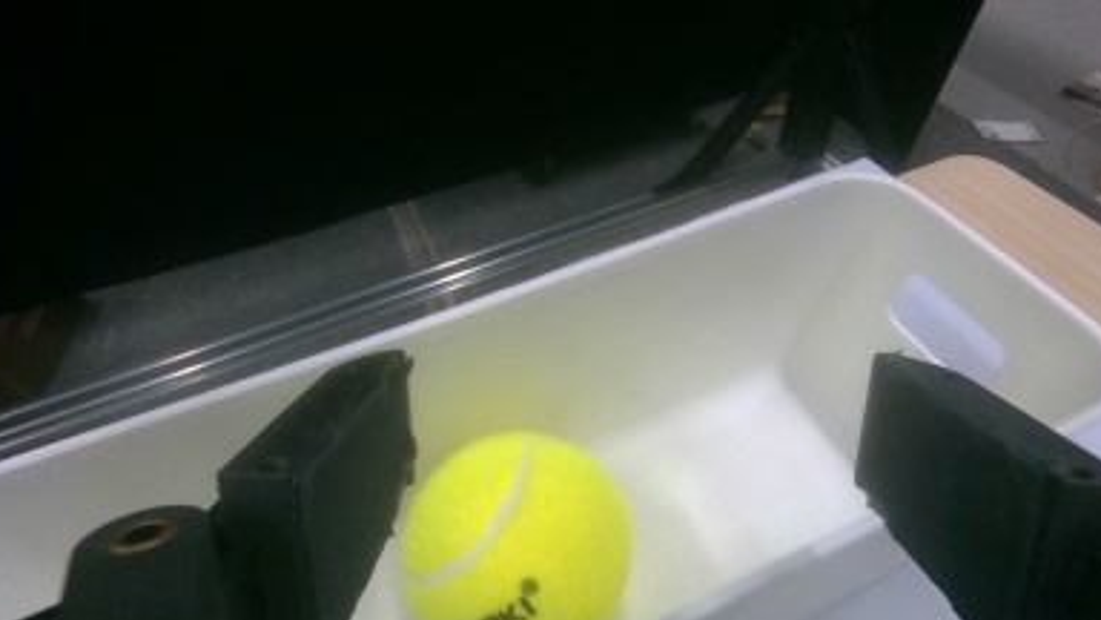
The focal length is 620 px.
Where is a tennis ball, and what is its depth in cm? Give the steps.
Location: (517, 552)
Opposite edges: (402, 553), (632, 553)
Size in pixels = 632 - 402 = 230 px
True size ~ 6.2 cm
Depth = focal length * true size / size in pixels = 620 * 6.2 / 230 = 16.7 cm
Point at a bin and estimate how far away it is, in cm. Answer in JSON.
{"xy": [973, 271], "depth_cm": 17.8}
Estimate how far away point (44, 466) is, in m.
0.140
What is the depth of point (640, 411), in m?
0.229
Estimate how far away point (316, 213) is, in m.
1.051
